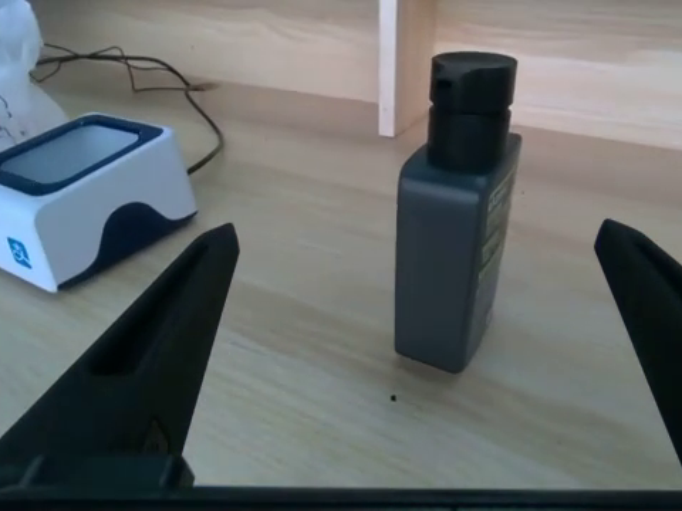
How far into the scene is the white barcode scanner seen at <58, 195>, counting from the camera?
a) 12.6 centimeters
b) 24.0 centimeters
b
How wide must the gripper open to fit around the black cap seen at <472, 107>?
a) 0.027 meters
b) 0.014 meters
a
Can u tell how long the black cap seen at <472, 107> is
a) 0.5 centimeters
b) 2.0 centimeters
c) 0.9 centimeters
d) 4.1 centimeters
d
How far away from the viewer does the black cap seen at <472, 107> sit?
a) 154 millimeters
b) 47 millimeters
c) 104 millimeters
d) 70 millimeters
a
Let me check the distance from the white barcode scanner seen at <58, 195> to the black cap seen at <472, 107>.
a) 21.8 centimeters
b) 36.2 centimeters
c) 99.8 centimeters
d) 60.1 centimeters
a
